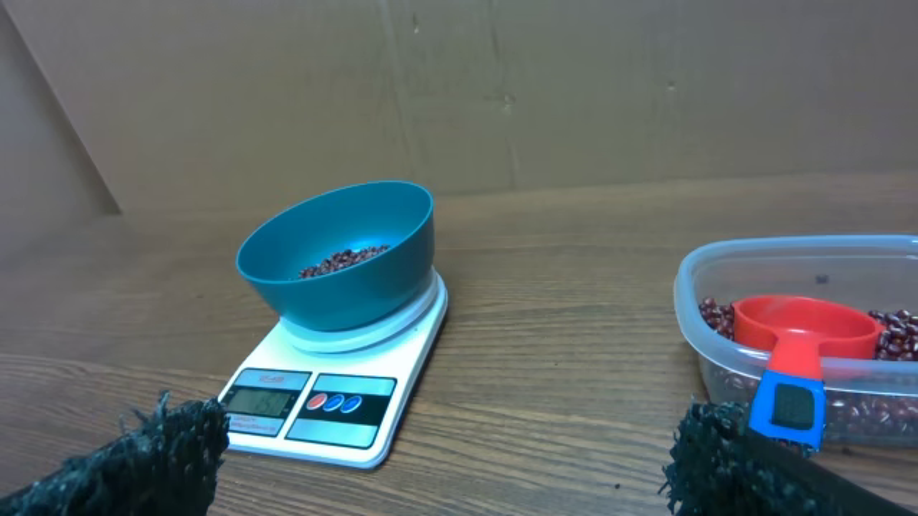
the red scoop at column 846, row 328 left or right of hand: Right.
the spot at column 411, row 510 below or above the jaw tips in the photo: Below.
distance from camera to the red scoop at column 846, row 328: 25.2 centimeters.
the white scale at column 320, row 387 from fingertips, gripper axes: Left by 10.1 centimeters, then down by 16.2 centimeters, then forward by 20.2 centimeters.
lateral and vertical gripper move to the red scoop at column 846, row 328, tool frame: Right by 21.3 centimeters, then down by 7.0 centimeters.
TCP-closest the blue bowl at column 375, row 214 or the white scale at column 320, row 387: The white scale.
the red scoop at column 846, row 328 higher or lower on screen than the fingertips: Higher.
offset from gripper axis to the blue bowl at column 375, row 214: Left by 8.2 centimeters, then down by 8.3 centimeters.
